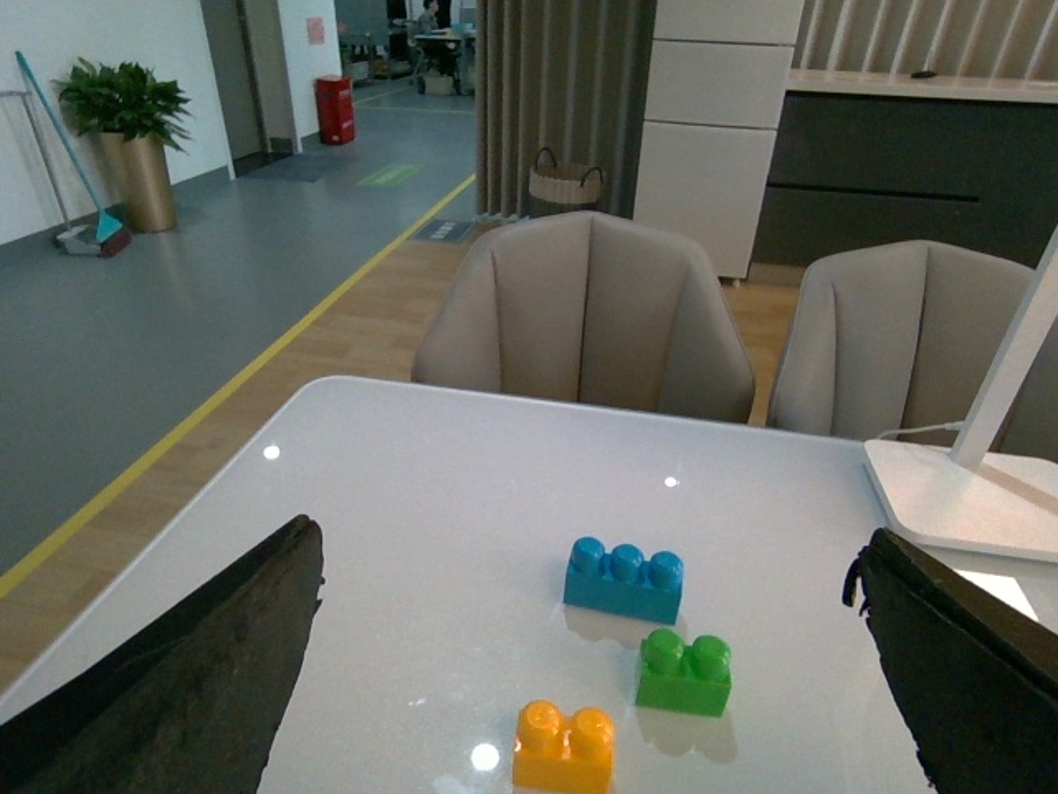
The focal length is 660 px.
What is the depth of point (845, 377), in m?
0.88
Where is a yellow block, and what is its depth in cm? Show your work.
Position in the image: (564, 745)
Edge pixels: (516, 741), (614, 756)
Size in pixels = √((614 - 516)² + (756 - 741)²) = 99 px
Physical size ≈ 6.0 cm
Depth = focal length · physical size / size in pixels = 660 · 6.0 / 99 = 40.0 cm
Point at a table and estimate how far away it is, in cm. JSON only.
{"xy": [430, 548], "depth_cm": 61.7}
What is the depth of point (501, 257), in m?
0.89
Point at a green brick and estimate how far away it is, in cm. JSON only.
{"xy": [685, 675], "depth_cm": 45.1}
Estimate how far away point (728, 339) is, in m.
0.85
